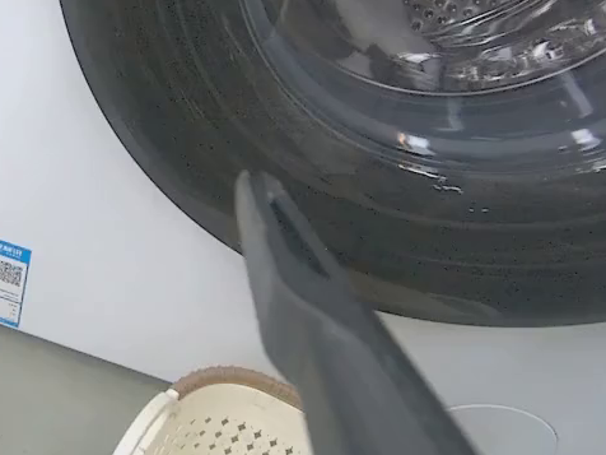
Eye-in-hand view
Question: I'm checking: the door at (175, 28) further than 46 centimeters from the camera? Write 1 for yes and 0 for no.
Answer: 0

Question: Please determine how far apart the door at (175, 28) and the spot at (600, 316) are.
Answer: 31.5 centimeters

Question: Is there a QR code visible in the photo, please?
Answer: Yes, there is a QR code on the sticker at the left.

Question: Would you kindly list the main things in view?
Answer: In view are a white front-loading washing machine with a dark round door, a blue and white sticker, a cream basket and a grey gripper.

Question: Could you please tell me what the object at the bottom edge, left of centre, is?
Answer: It is a cream-coloured plastic basket with small holes in it and a brown rim.

